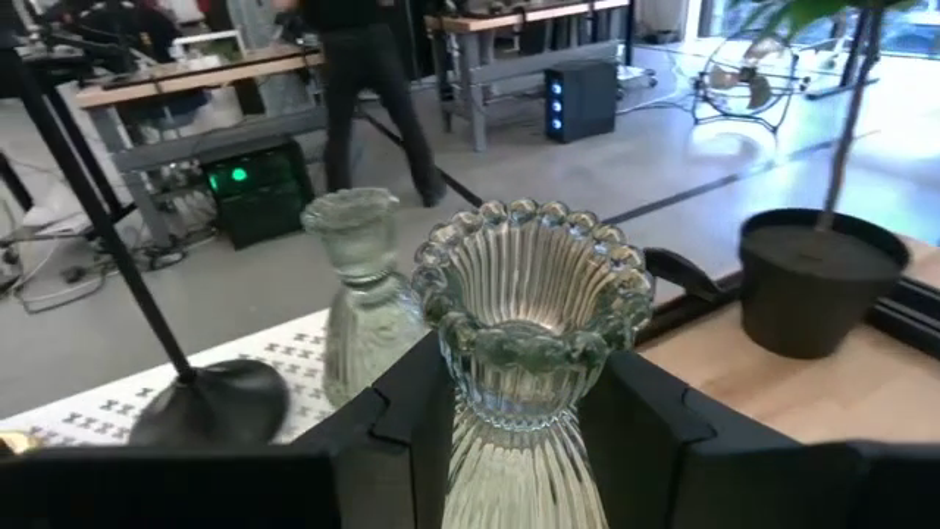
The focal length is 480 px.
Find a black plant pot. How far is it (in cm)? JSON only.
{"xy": [820, 274], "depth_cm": 38.7}
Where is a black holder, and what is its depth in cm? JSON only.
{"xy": [221, 406], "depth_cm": 21.0}
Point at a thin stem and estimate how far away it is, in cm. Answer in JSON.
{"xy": [846, 131], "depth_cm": 36.0}
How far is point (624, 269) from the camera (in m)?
0.096
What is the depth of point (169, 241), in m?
2.792
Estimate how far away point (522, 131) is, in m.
3.987
